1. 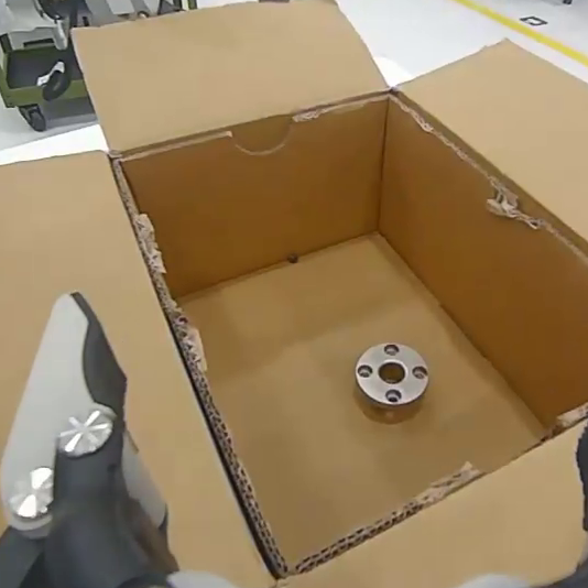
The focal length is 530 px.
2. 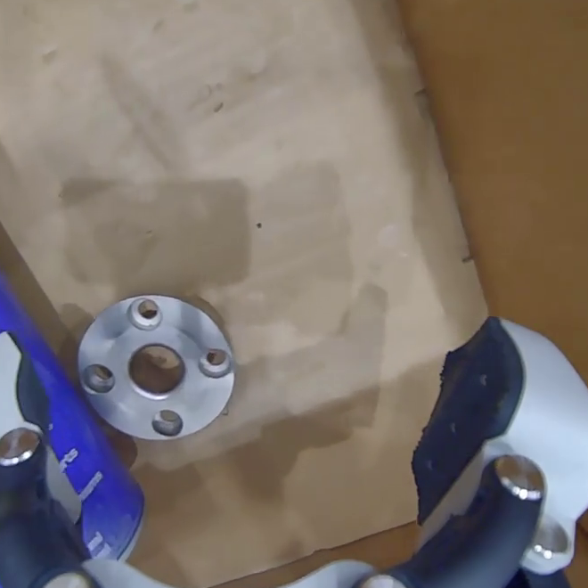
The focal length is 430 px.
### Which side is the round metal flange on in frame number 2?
left

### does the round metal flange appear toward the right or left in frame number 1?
right

